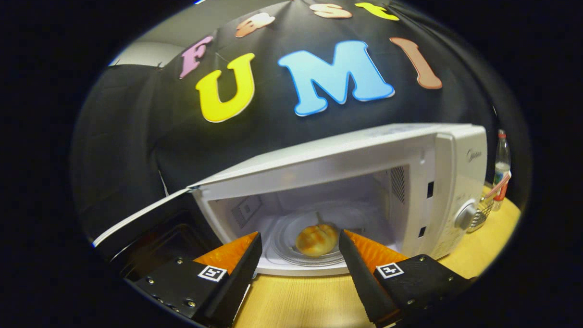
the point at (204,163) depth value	60.7 centimetres
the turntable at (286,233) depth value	30.1 centimetres
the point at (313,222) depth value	31.6 centimetres
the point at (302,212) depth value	37.1 centimetres
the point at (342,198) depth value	37.4 centimetres
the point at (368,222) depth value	26.1 centimetres
